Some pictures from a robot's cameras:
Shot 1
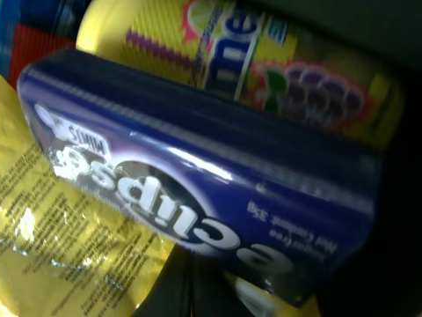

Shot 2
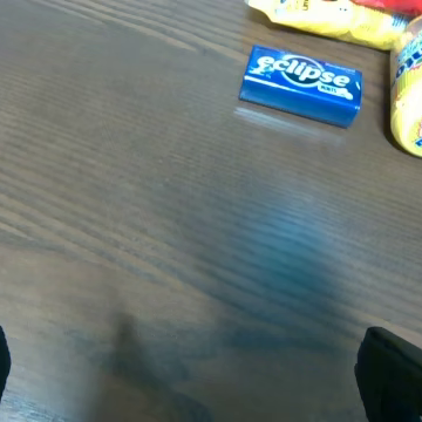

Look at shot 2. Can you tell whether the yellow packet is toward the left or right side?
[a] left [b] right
b
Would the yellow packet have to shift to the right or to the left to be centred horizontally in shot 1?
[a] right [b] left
a
